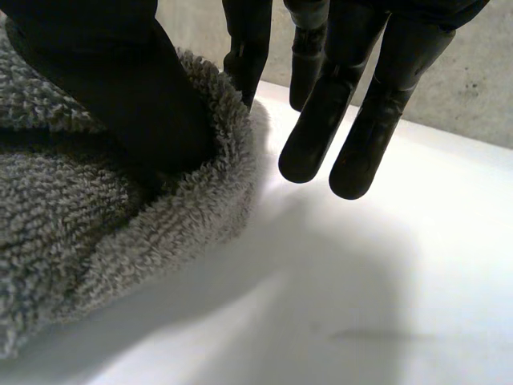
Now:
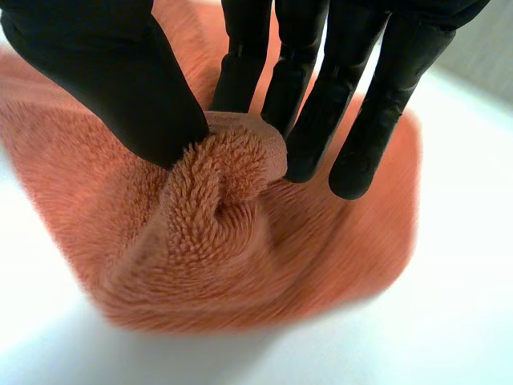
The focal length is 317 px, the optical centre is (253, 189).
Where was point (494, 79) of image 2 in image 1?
[431, 116]
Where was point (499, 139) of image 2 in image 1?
[426, 182]
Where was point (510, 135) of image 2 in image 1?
[446, 174]
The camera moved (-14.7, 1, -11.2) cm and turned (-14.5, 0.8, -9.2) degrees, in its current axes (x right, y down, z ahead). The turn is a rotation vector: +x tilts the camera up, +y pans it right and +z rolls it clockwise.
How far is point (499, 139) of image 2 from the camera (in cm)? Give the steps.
Same point in image 1: (426, 182)
Lens distortion: small
With the camera's turn undone = (426, 182) rotated by (14.5, -0.8, 9.2) degrees = (430, 129)
Parallax in x = 430 - 499 = -69 px
Pixels from centre = 430 - 253 = 177 px
Depth = (focal length * move right - pixels from centre * move ahead) / parallax = (317 * (-14.7) - 177 * (-11.2)) / (-69) = (-4659.9 - (-1982.4)) / (-69) = -2677.5 / (-69) = 38.8 cm
